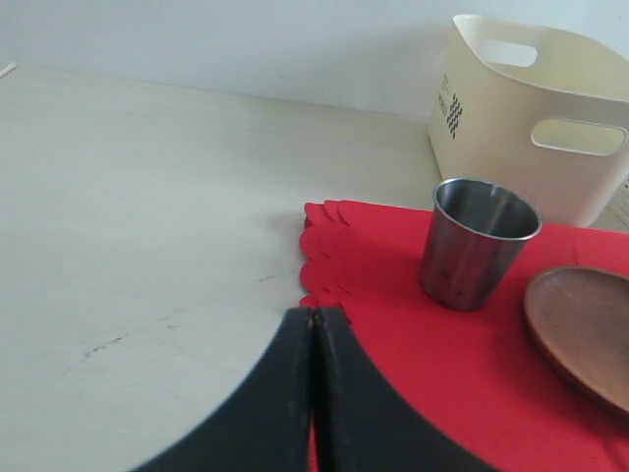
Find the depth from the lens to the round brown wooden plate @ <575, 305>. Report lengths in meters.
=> 0.362m
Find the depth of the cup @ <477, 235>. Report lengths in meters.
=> 0.307m
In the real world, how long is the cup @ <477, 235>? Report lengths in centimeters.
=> 9.5cm
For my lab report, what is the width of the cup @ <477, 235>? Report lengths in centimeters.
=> 6.2cm
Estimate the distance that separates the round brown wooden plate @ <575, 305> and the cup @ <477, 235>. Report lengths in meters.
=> 0.119m
